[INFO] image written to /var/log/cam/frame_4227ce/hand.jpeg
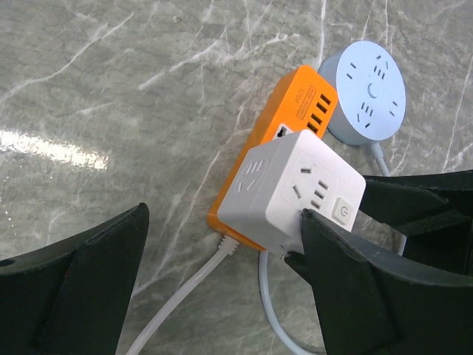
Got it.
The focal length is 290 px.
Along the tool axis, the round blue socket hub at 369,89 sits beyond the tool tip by 168 mm.
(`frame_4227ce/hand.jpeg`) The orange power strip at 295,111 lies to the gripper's right.
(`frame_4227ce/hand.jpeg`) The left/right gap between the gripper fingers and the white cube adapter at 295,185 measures 37 mm to the right.
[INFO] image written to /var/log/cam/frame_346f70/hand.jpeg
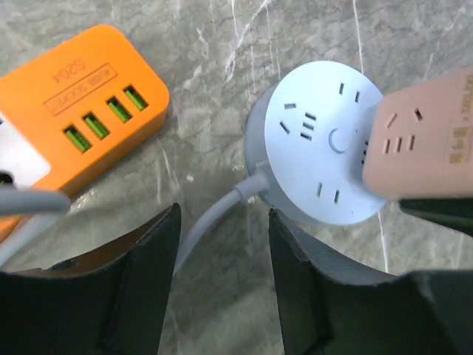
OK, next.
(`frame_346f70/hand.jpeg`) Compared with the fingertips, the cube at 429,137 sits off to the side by 90 mm to the right.
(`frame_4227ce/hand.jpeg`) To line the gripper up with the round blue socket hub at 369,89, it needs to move 135 mm to the right.
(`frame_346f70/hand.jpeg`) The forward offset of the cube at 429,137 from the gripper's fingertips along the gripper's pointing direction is 13 mm.
